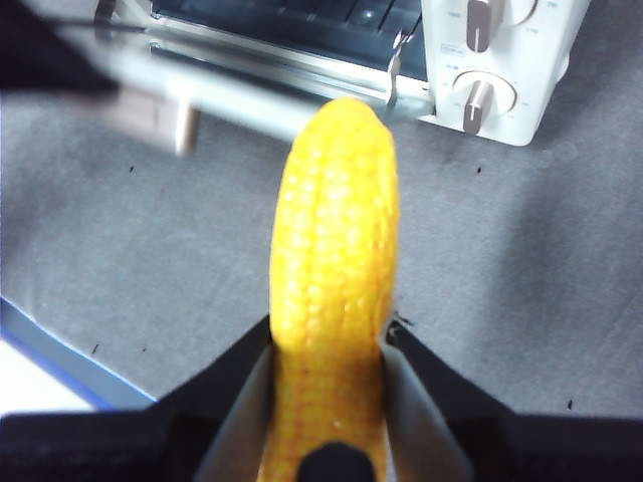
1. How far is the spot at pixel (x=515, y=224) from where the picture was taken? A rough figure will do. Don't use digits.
three hundred twenty millimetres
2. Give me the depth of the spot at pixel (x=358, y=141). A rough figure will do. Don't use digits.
one hundred eleven millimetres
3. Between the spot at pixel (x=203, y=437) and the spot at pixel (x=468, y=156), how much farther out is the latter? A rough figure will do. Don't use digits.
two hundred seventy-two millimetres
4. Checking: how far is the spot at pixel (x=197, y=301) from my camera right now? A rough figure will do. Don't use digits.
three hundred sixty-one millimetres
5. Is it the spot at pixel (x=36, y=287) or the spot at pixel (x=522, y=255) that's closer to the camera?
the spot at pixel (x=522, y=255)
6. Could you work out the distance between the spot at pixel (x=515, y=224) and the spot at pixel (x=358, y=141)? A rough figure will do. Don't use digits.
two hundred forty-three millimetres
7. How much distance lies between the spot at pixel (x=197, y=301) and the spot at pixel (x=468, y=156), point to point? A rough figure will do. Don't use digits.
two hundred thirty-nine millimetres
